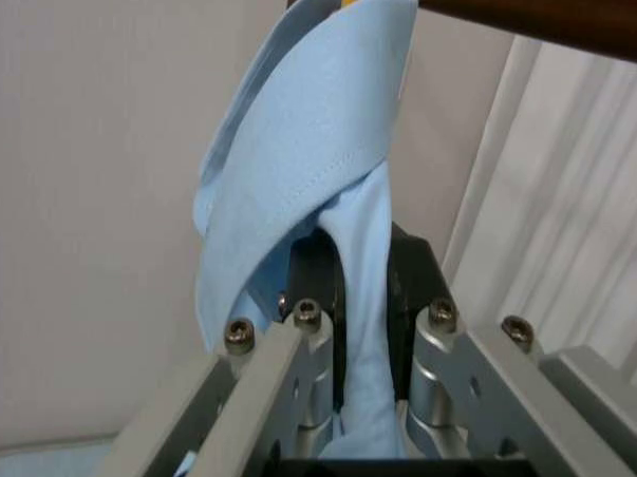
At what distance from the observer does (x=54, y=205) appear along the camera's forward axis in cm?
48.2

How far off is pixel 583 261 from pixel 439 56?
1.063 ft

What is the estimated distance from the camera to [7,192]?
457 millimetres

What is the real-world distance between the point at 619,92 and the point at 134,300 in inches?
29.69

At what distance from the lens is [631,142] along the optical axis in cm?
44.6

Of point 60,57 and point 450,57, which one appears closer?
point 60,57

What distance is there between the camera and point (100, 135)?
1.535 ft

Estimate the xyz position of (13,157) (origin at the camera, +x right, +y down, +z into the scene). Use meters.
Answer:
(-0.389, -0.077, 0.441)

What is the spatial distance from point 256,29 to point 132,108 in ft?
0.62

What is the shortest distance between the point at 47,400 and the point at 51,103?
398 millimetres

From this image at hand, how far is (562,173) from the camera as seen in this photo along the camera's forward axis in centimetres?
52.1

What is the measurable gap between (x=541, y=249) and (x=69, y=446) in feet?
2.85

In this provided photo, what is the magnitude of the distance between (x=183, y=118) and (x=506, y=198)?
543 millimetres

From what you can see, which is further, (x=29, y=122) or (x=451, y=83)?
(x=451, y=83)

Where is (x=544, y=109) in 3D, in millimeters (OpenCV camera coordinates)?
(358, -154, 542)

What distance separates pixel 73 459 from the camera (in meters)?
0.63

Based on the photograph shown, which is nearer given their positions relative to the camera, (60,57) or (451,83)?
(60,57)

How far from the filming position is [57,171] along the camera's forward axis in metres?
0.47

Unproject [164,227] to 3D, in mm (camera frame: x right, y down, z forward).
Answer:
(-244, -14, 548)

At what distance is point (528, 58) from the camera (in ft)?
1.85

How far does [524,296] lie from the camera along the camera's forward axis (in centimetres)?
58.3
